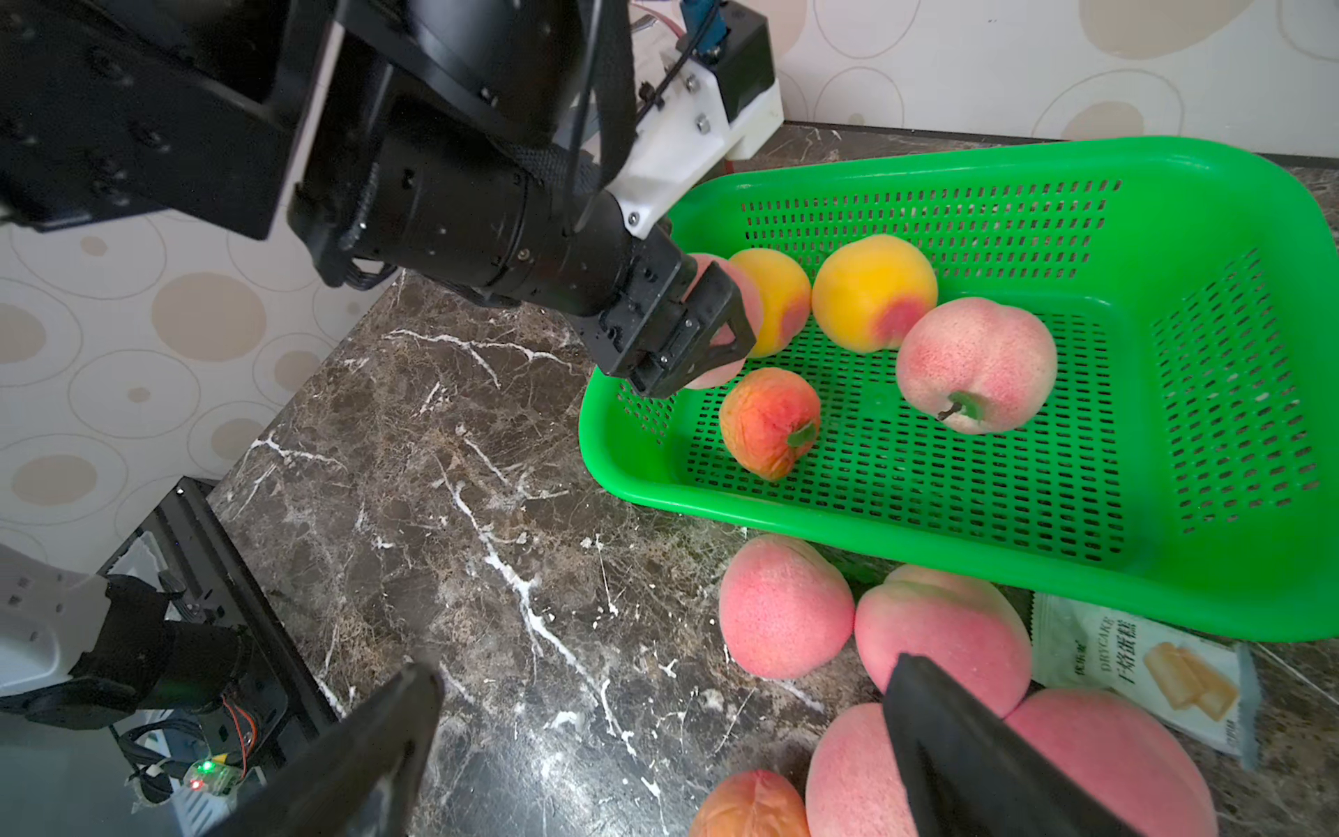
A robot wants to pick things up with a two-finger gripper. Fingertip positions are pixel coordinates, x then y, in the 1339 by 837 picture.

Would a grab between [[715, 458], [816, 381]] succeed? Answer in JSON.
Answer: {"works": true}

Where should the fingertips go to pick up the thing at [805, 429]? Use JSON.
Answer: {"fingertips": [[709, 442], [835, 404]]}

